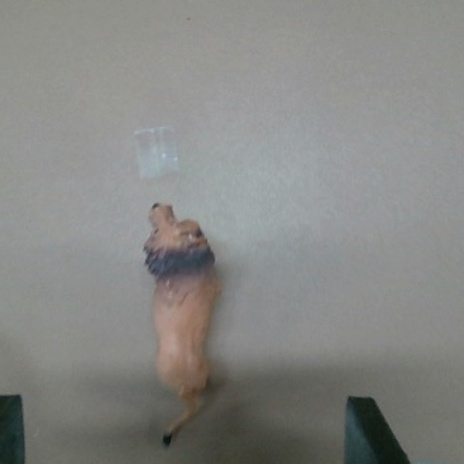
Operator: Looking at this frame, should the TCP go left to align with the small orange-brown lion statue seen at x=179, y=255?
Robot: yes
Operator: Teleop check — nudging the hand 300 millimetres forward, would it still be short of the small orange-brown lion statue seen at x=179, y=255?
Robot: no
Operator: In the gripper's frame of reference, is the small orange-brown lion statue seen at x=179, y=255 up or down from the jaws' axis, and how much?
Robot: up: 23 millimetres
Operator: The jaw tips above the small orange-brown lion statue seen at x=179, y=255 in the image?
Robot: no
